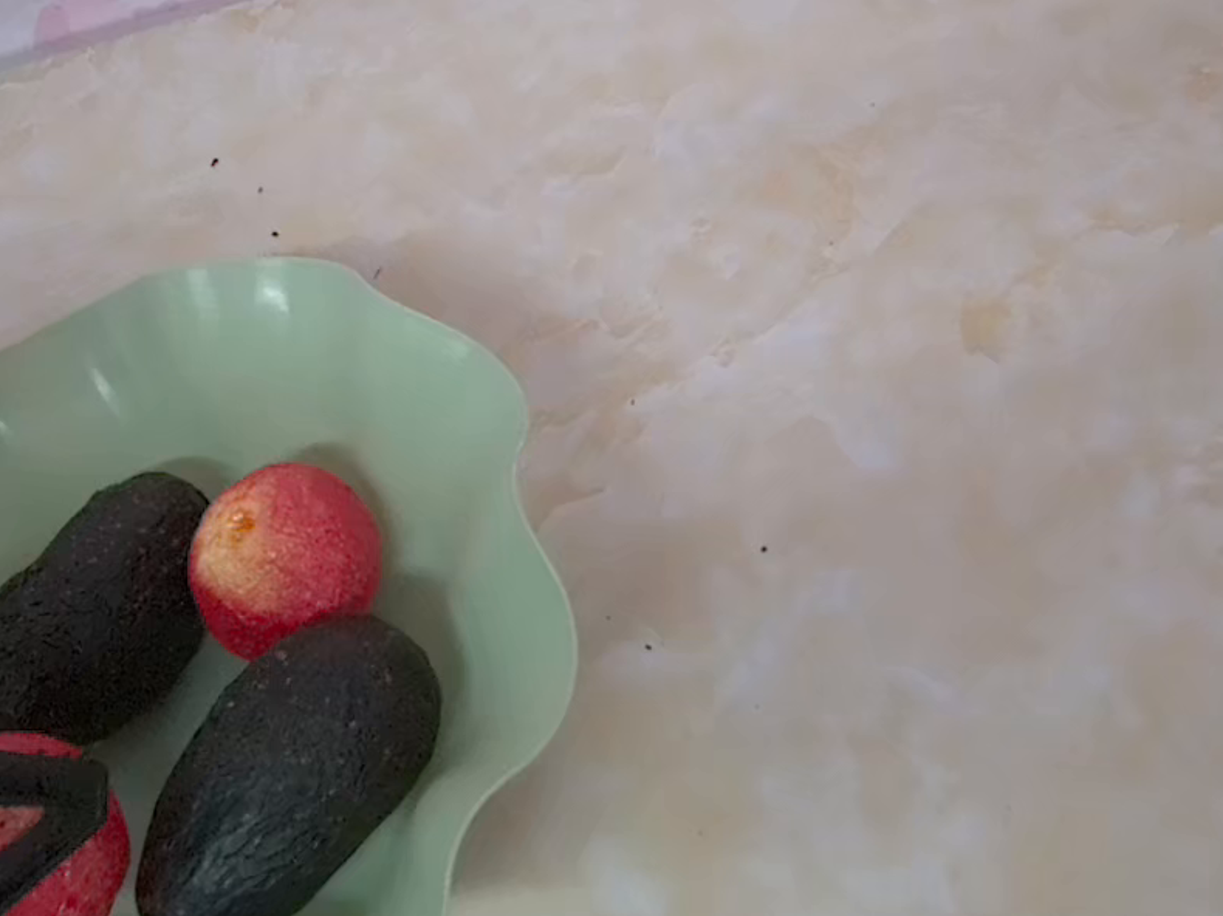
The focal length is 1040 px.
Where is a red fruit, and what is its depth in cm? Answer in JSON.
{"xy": [291, 536], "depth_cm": 28.7}
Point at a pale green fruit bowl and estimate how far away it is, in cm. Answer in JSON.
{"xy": [229, 367], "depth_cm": 32.4}
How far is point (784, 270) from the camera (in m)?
0.34
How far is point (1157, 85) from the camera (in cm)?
34.4
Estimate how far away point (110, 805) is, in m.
0.26
